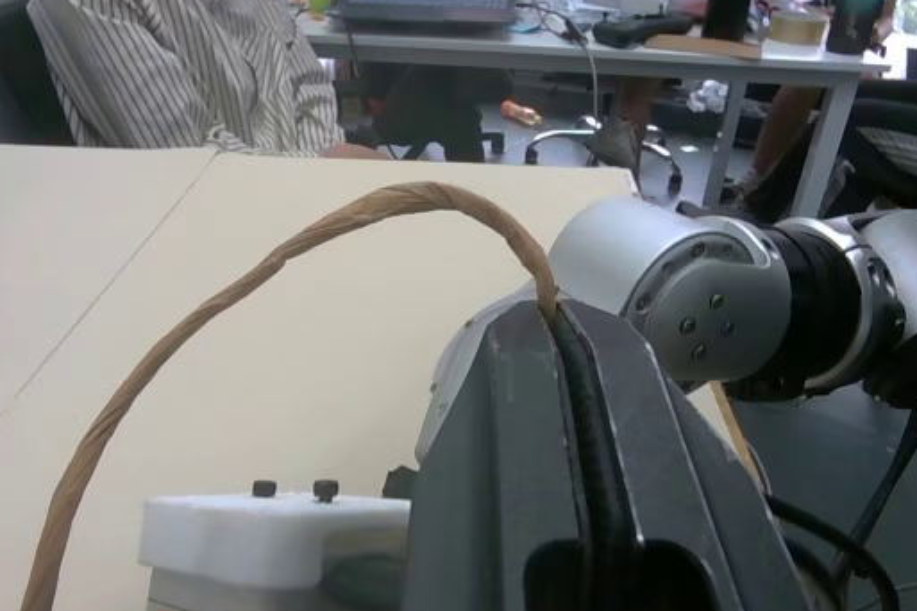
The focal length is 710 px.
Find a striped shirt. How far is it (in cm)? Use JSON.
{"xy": [195, 25], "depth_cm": 88.5}
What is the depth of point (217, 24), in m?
0.91
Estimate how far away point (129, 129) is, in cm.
84.6
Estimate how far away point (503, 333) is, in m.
0.08
